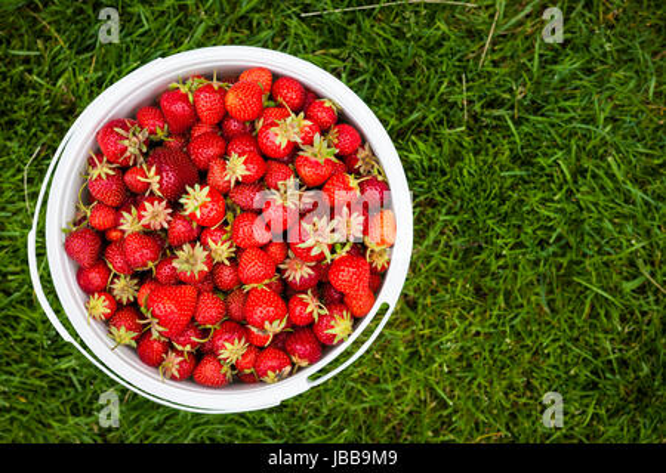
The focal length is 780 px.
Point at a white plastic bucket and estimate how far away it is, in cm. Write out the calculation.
Position in the image: (70, 188)
Endpoints: (96, 365), (321, 70)
Span in the image = sqrt((321 - 96)^2 + (365 - 70)^2) = 371 px
Physical span ≈ 26.4 cm
Distance from the camera = focal length * physical span / span in the image = 780 * 26.4 / 371 = 55.5 cm
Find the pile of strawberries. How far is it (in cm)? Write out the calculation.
Position in the image: (231, 228)
Endpoints: (83, 290), (379, 166)
Span in the image = sqrt((379 - 83)^2 + (290 - 166)^2) = 321 px
Physical span ≈ 22.4 cm
Distance from the camera = focal length * physical span / span in the image = 780 * 22.4 / 321 = 54.4 cm
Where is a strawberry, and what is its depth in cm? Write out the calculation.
Position in the image: (172, 308)
Endpoints: (159, 331), (185, 286)
Span in the image = sqrt((185 - 159)^2 + (331 - 286)^2) = 52 px
Physical span ≈ 3.7 cm
Distance from the camera = focal length * physical span / span in the image = 780 * 3.7 / 52 = 55.5 cm
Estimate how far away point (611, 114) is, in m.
0.683
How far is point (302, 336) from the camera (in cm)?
55.8
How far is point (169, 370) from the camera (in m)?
0.554
